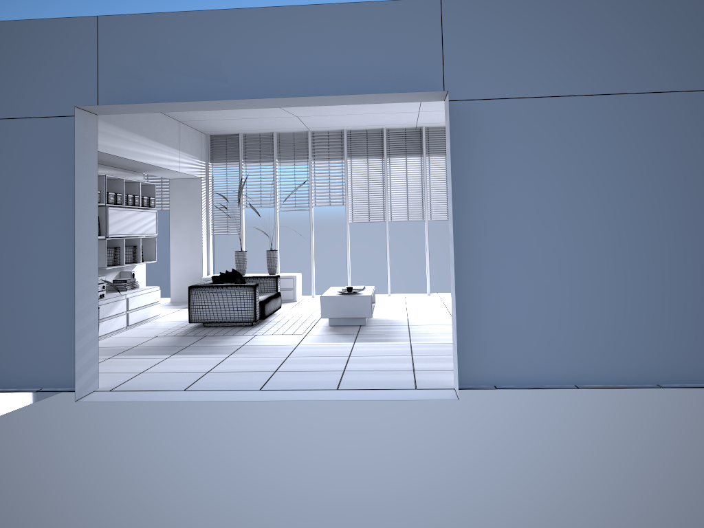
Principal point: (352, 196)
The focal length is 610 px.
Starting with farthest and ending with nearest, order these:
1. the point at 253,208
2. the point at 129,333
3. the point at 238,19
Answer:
1. the point at 253,208
2. the point at 129,333
3. the point at 238,19

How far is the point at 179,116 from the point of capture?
31.2 feet

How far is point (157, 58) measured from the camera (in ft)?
16.3

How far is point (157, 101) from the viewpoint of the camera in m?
4.96

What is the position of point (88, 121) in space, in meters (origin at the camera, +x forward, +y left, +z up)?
(4.84, 2.10, 0.60)

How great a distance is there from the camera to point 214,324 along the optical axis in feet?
25.8

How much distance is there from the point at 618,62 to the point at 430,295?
6835 mm

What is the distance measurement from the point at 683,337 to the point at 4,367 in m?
5.36

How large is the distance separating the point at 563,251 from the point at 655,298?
0.76 metres

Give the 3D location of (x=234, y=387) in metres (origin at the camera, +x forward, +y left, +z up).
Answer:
(4.80, 0.93, -1.51)

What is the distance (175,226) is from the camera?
1096 cm

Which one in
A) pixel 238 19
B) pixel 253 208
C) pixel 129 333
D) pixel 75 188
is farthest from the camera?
pixel 253 208

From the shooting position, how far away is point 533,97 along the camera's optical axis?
4.74 metres

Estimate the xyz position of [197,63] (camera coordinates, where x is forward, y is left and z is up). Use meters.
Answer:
(4.95, 1.26, 1.09)

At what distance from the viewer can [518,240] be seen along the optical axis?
4694 mm

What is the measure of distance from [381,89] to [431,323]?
389cm

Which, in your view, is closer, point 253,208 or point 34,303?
point 34,303

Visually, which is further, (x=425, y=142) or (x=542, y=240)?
(x=425, y=142)

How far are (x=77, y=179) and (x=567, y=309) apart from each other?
3886mm

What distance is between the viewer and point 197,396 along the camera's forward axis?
4.58 m

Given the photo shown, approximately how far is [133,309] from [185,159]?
2.96 meters

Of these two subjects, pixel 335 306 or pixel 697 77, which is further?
pixel 335 306

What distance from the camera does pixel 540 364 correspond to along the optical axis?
463 centimetres
